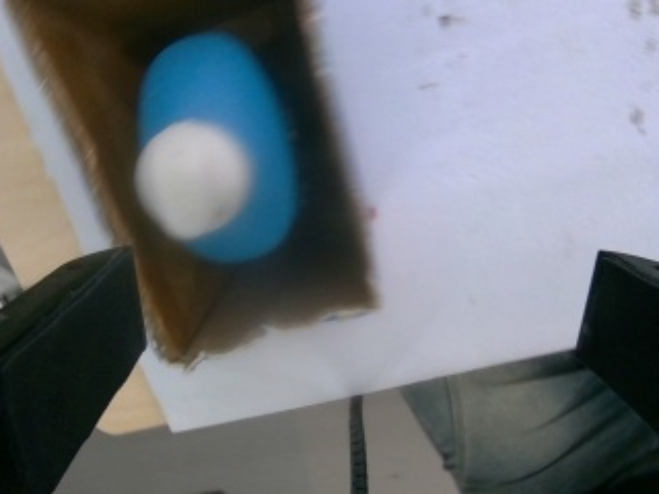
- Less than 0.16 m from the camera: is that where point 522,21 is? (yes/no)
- no
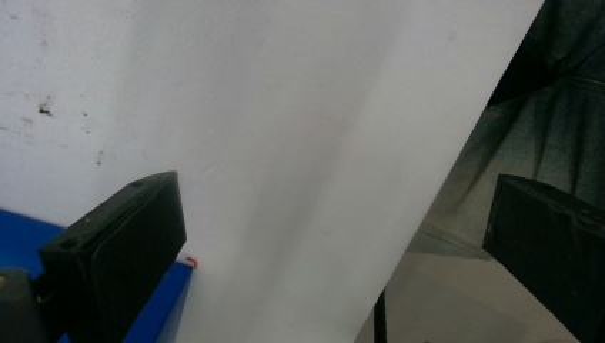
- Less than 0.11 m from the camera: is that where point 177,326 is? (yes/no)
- no
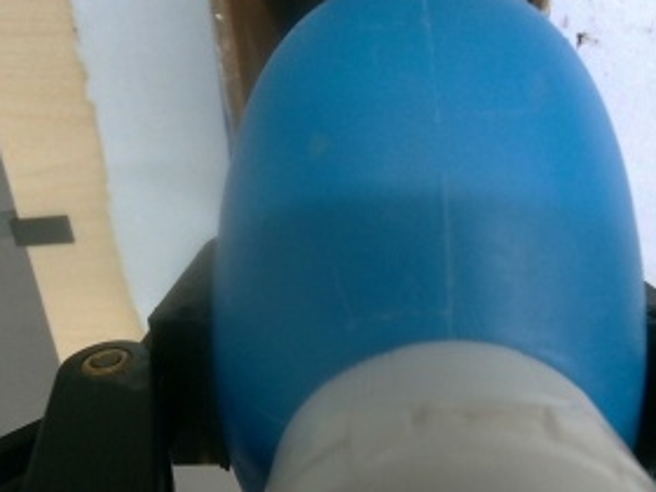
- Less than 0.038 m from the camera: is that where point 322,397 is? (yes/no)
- no
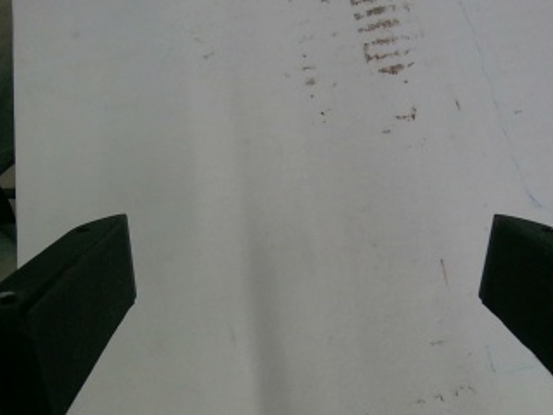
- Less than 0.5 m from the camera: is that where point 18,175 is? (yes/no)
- yes
